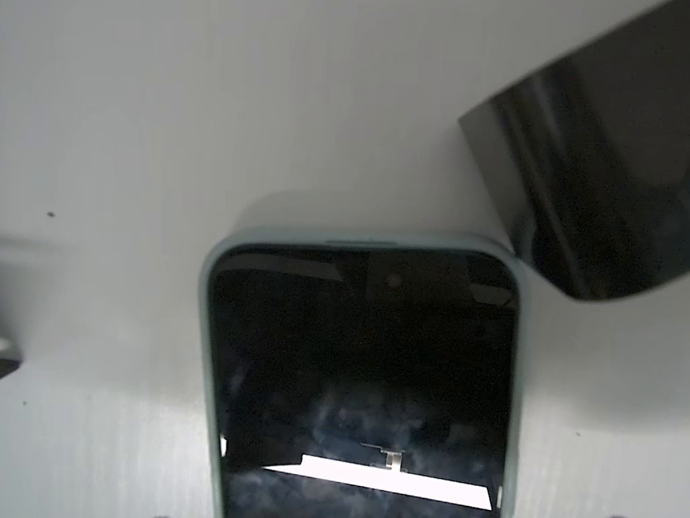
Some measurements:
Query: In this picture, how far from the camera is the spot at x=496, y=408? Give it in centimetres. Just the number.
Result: 10
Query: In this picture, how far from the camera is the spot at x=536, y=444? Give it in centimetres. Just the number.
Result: 11
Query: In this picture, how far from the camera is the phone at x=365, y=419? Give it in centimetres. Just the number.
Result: 10
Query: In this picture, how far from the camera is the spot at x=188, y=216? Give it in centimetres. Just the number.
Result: 11
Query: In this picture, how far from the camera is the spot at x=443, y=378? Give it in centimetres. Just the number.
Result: 10
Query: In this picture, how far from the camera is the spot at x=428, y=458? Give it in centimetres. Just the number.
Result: 10
